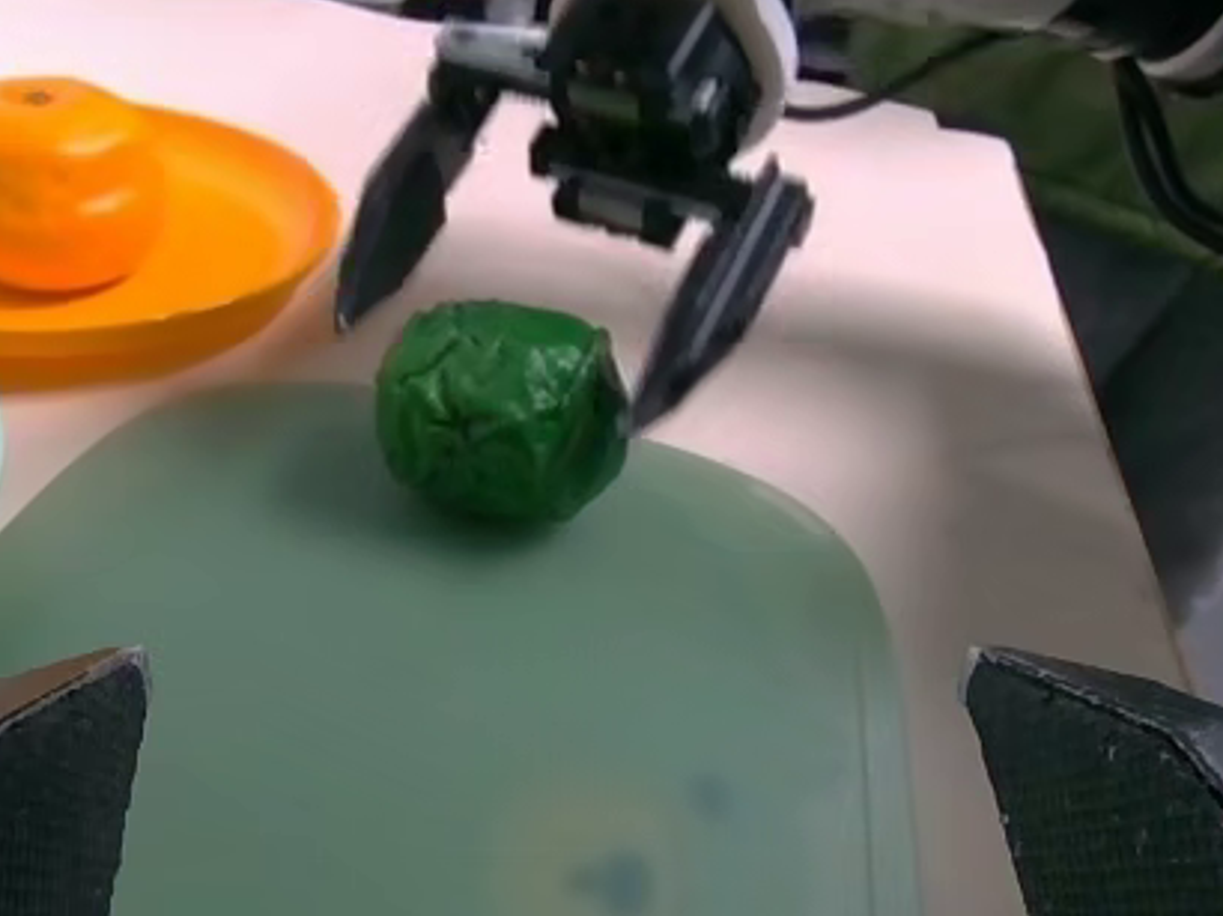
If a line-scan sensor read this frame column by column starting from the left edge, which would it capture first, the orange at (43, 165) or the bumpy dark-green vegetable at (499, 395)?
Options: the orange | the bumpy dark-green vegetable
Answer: the orange
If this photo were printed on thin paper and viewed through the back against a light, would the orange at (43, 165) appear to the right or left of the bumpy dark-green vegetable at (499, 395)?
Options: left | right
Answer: right
